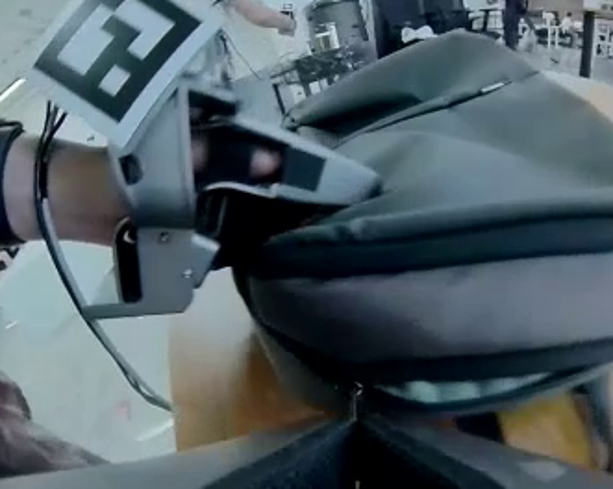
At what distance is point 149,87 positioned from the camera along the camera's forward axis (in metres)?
0.098

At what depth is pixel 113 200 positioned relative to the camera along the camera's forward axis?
128mm

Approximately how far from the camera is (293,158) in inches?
5.64

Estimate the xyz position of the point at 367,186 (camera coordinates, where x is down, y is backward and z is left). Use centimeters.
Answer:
(-3.7, -17.3, -3.8)

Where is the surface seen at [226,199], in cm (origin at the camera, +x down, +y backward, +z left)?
(-2.5, -15.5, 4.4)

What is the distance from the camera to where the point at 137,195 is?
11.1 centimetres

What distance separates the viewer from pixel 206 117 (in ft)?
0.405

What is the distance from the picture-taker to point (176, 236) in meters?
0.134

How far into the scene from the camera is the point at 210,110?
0.396ft

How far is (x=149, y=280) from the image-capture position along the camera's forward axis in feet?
0.458

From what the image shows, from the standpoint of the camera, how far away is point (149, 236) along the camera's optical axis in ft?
0.422
